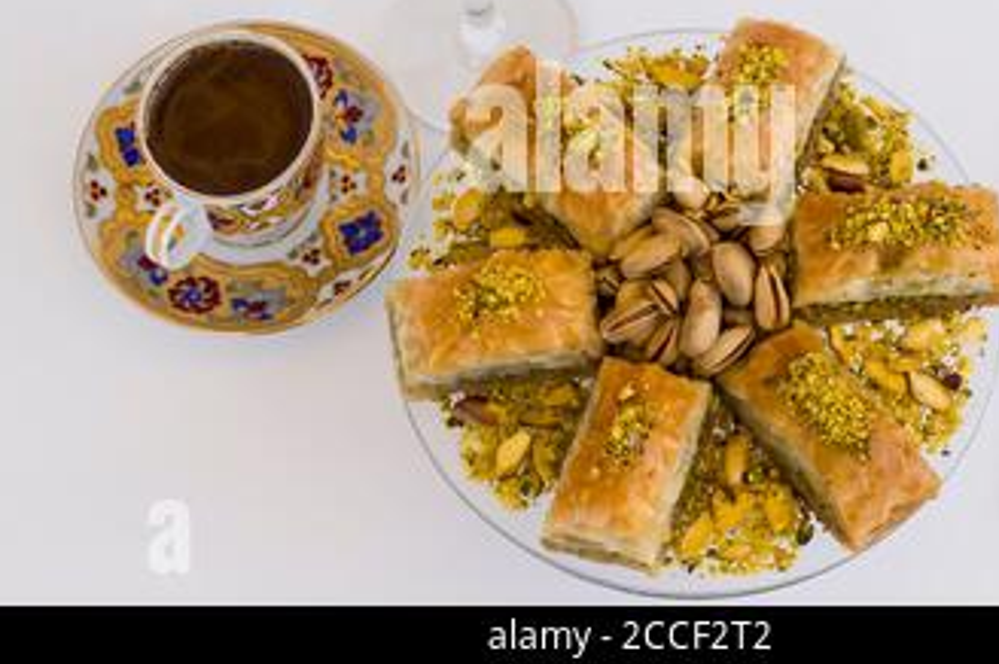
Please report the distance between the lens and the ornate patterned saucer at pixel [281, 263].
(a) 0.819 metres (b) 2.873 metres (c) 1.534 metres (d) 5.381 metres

(a)

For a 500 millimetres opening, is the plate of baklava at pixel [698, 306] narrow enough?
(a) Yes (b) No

(a)

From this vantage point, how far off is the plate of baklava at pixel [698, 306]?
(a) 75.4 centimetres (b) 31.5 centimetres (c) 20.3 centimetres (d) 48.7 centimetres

(a)

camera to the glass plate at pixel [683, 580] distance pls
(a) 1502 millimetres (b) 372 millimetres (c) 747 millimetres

(c)

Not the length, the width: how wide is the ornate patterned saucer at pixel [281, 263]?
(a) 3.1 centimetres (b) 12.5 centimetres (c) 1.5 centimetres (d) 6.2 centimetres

(b)

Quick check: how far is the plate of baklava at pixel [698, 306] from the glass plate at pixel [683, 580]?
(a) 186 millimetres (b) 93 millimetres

(b)

